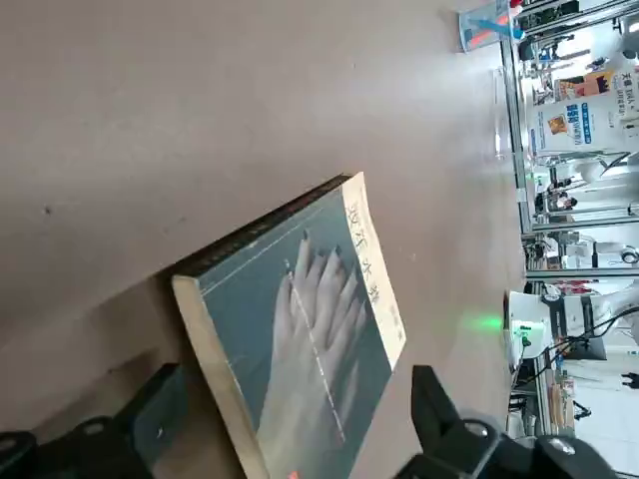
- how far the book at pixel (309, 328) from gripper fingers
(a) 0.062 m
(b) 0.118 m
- a
